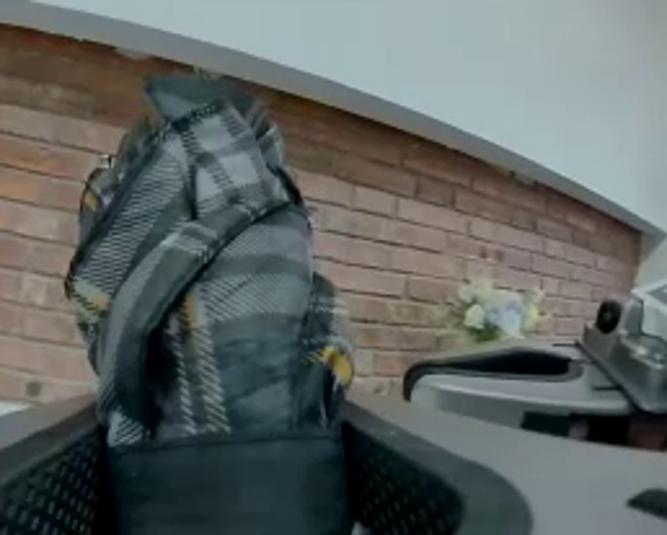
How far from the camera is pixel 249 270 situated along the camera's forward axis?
0.093 meters

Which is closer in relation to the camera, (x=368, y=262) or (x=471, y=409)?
(x=471, y=409)

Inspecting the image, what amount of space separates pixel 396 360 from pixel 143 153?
921 mm

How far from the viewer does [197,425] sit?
8.6 cm

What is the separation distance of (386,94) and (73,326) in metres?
0.746

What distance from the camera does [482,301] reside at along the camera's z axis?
815mm

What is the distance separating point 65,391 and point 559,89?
4.740 feet

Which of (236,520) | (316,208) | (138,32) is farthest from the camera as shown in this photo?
(316,208)

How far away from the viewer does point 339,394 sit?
4.16 inches

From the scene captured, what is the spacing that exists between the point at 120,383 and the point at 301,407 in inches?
1.74

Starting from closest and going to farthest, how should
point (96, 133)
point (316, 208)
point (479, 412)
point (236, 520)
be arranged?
point (236, 520) < point (479, 412) < point (96, 133) < point (316, 208)

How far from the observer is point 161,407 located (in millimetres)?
87

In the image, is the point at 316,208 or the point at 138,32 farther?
the point at 316,208

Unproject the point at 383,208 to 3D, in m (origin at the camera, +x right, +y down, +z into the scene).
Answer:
(0.118, -0.135, 0.915)

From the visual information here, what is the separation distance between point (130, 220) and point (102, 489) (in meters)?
0.074

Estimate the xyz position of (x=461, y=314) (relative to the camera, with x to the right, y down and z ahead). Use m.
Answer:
(0.265, 0.098, 0.838)

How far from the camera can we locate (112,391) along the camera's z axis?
8.5 cm

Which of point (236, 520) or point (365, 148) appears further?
point (365, 148)

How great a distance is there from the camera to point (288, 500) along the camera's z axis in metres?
0.090

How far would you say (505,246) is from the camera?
45.06 inches

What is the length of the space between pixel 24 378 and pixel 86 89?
1.866 ft

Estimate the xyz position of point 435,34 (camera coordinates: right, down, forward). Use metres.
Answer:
(0.254, -0.506, 0.805)

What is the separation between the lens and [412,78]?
77.1 centimetres
